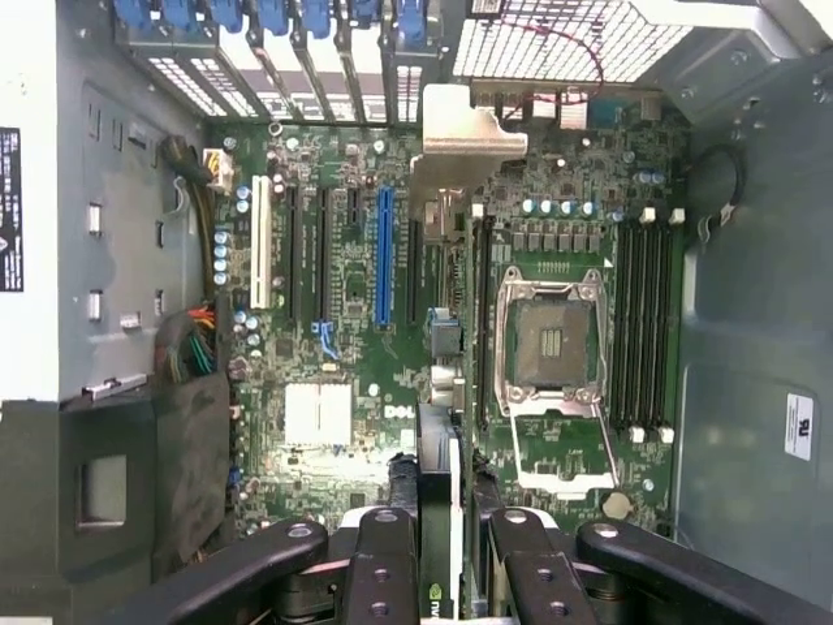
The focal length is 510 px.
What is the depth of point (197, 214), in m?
0.34
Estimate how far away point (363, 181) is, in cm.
34.5
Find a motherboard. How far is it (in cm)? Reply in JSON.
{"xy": [354, 305], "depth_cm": 34.8}
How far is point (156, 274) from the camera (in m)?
0.28
